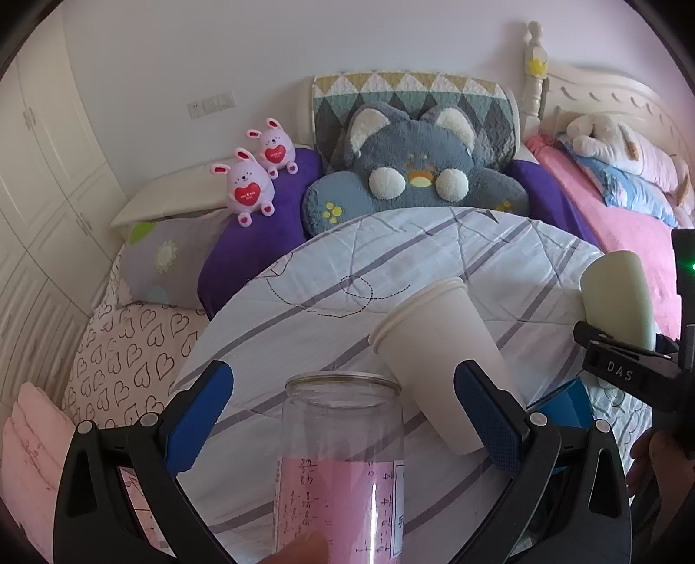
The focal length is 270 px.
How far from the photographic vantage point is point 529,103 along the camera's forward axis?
639mm

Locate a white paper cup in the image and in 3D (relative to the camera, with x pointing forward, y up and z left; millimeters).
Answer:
(438, 360), at (130, -40, -51)

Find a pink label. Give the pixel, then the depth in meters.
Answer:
(343,499), 0.086 meters

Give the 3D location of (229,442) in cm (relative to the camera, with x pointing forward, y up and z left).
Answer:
(15.7, -11.4, 8.1)

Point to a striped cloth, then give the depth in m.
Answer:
[412, 265], 0.239 m

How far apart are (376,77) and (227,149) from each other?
29.94 inches

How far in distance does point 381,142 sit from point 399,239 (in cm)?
52.5

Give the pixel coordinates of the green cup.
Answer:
(616, 300)

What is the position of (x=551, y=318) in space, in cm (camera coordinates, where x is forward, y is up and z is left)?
(18.6, -3.0, -18.8)

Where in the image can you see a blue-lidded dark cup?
(564, 395)

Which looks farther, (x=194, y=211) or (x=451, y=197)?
(x=194, y=211)

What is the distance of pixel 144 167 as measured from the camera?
1.148 m

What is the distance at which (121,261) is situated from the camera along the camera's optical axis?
0.846 metres

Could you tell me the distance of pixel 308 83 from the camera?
71.5 cm

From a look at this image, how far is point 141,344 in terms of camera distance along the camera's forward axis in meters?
0.729

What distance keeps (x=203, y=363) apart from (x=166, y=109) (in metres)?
1.353

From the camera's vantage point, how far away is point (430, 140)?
0.615 meters

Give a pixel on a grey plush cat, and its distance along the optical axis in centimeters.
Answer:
(412,174), 65.3 centimeters

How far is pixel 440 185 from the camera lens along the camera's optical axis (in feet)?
2.101

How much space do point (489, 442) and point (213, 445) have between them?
181 millimetres

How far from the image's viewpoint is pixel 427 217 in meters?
0.281

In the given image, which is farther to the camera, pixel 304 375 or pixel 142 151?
pixel 142 151

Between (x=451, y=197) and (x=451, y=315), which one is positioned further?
(x=451, y=197)
